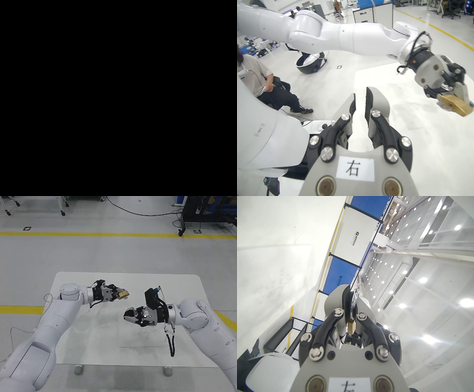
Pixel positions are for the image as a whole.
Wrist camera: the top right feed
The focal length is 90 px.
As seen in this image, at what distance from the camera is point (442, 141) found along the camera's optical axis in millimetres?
264

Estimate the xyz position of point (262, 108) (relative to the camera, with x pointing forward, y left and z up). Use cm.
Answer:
(27.7, 32.6, -5.0)

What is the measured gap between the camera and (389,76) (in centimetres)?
52.7

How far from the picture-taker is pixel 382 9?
60.93 inches

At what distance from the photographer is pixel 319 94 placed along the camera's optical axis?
1.630 metres

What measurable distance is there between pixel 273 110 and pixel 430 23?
4.620 meters

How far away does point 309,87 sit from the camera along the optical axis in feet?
6.163

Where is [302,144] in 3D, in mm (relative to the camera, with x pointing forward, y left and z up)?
(376, 242, -231)

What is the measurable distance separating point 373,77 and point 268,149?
57.8 centimetres

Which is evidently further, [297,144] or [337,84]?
[337,84]

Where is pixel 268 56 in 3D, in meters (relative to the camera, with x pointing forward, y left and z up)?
(3.823, 4.175, 1.729)

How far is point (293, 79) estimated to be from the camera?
2.376 meters

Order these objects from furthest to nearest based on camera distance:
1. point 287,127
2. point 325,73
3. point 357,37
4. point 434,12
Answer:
point 434,12 → point 325,73 → point 287,127 → point 357,37

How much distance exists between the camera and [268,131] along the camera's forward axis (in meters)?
0.263

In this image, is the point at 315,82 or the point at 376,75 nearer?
the point at 376,75

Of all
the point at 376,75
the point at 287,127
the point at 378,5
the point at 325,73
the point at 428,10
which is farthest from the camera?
the point at 428,10

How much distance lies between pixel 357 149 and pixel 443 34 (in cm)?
355.9

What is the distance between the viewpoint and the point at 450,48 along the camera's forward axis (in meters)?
1.727

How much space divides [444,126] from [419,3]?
705.7 centimetres

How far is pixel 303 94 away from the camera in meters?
1.775

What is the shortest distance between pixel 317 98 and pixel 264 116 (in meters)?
1.380

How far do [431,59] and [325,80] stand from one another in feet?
6.298
